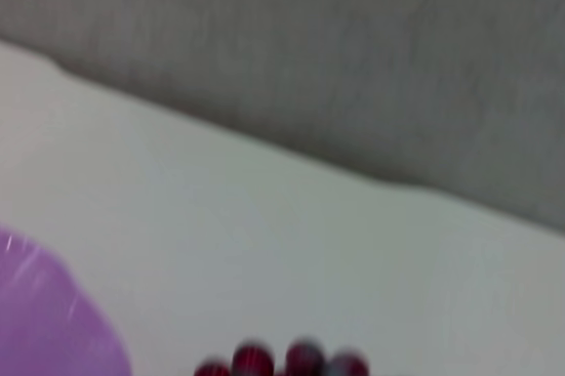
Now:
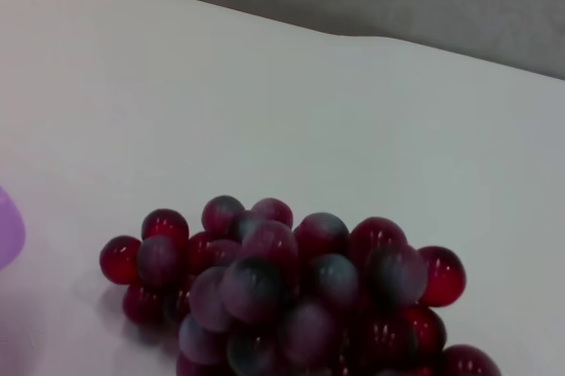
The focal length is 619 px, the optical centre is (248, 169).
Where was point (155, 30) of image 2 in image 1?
[218, 166]
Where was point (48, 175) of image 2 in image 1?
[127, 307]
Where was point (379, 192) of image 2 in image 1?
[430, 350]
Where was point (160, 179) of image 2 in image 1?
[227, 319]
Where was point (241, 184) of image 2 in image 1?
[301, 331]
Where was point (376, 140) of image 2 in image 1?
[424, 295]
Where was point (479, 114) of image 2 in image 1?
[519, 275]
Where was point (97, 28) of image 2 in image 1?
[167, 160]
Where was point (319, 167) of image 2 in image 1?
[372, 319]
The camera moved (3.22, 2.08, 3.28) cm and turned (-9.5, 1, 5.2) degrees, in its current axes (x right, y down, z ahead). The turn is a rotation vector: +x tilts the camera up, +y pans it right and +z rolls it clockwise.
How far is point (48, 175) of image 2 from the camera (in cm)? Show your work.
Match in image 1: (127, 307)
Lens distortion: small
With the camera's turn undone = (127, 307) rotated by (9.5, -1, -5.2) degrees = (127, 213)
Disparity in x = 127 - 48 = 79 px
Pixels from centre = 127 - 248 = -121 px
Depth = (focal length * move right - pixels from centre * move ahead) / disparity = (619 * 3.22 - (-121) * 3.28) / 79 = (1993.18 - (-396.88)) / 79 = 2390.06 / 79 = 30.3 cm
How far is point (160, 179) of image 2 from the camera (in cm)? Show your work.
Match in image 1: (227, 319)
Lens distortion: small
With the camera's turn undone = (227, 319) rotated by (9.5, -1, -5.2) degrees = (226, 216)
Disparity in x = 226 - 160 = 66 px
Pixels from centre = 226 - 248 = -22 px
Depth = (focal length * move right - pixels from centre * move ahead) / disparity = (619 * 3.22 - (-22) * 3.28) / 66 = (1993.18 - (-72.16)) / 66 = 2065.34 / 66 = 31.3 cm
